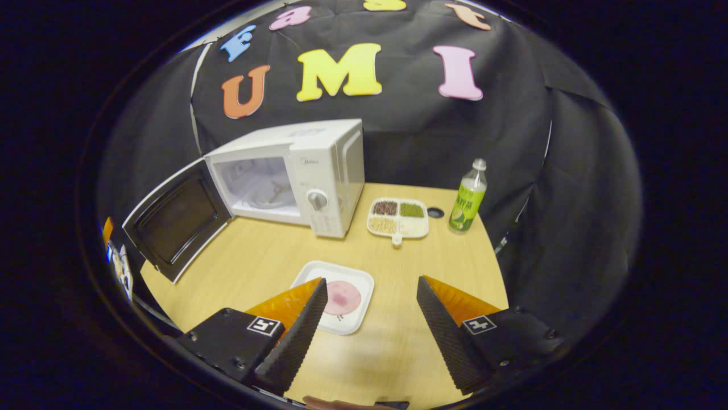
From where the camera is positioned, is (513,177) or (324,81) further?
(513,177)

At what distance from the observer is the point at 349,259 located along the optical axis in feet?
1.277

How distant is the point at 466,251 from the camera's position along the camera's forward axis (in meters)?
0.385

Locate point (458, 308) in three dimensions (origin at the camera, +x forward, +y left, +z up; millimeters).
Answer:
(86, -57, -71)

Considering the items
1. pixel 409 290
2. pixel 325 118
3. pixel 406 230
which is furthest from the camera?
pixel 325 118

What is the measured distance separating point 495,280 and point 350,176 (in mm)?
450

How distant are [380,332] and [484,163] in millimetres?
422

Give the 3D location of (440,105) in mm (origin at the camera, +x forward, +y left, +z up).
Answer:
(472, -247, 390)

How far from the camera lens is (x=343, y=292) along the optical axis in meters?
0.317

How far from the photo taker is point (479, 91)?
39.3 cm

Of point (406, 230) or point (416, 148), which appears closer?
point (406, 230)

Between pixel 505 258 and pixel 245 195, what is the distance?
52.57 inches

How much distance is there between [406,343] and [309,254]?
30.5 centimetres

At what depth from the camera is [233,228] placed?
0.468 meters

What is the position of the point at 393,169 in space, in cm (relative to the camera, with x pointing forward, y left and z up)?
(66.9, -10.3, 16.7)

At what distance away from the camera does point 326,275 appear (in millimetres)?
350

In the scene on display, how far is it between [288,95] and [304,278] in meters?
0.746

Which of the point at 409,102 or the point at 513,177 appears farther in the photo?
the point at 513,177

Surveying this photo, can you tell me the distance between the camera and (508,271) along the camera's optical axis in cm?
77.0

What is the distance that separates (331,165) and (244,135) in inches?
27.70

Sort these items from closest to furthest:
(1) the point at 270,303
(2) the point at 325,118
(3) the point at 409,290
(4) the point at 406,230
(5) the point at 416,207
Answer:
(1) the point at 270,303, (3) the point at 409,290, (4) the point at 406,230, (5) the point at 416,207, (2) the point at 325,118

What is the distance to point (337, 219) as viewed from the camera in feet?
1.273

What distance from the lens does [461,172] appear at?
2.057 ft
